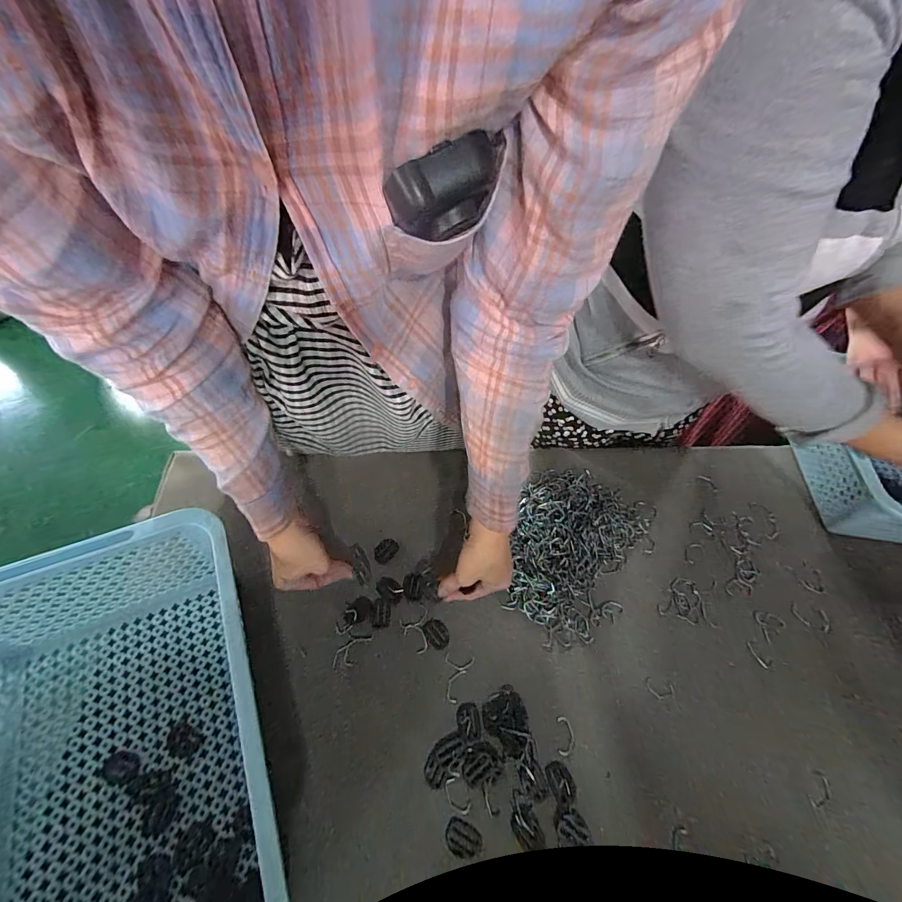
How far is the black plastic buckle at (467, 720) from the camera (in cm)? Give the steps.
Edges: (463, 702), (471, 743)
Physical size ~ 4.5 cm
Apparent size = sqrt((471 - 463)**2 + (743 - 702)**2) = 42 px
Focal length ~ 400 px
Distance = focal length * physical size / apparent size = 400 * 4.5 / 42 = 42.9 cm
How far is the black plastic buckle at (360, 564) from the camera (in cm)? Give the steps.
Edges: (355, 543), (365, 585)
Physical size ~ 5.6 cm
Apparent size = sqrt((365 - 355)**2 + (585 - 543)**2) = 43 px
Distance = focal length * physical size / apparent size = 400 * 5.6 / 43 = 52.1 cm
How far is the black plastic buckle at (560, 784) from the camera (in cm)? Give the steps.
Edges: (552, 760), (569, 804)
Physical size ~ 5.0 cm
Apparent size = sqrt((569 - 552)**2 + (804 - 760)**2) = 47 px
Distance = focal length * physical size / apparent size = 400 * 5.0 / 47 = 42.6 cm
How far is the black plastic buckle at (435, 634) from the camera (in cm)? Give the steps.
Edges: (435, 618), (435, 650)
Physical size ~ 3.8 cm
Apparent size = 650 - 618 = 32 px
Distance = focal length * physical size / apparent size = 400 * 3.8 / 32 = 47.5 cm
